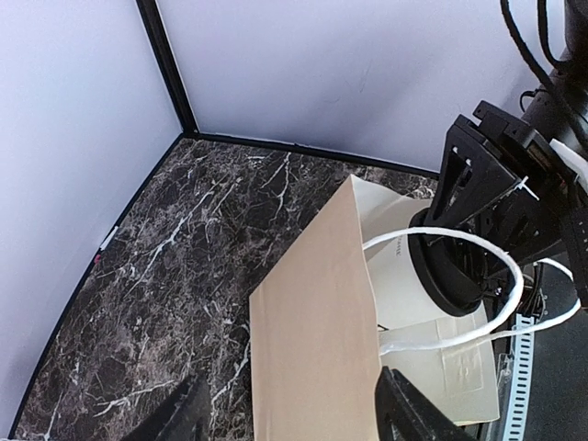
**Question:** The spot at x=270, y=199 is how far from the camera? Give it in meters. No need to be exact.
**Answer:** 0.62m

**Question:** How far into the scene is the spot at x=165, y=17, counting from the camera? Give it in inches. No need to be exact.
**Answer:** 23in

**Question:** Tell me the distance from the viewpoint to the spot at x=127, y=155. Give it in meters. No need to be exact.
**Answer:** 0.64m

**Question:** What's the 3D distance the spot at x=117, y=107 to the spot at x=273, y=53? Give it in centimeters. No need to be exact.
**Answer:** 35cm

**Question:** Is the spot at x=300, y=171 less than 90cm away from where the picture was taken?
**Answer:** Yep

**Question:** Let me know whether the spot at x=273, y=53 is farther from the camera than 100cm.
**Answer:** Nope

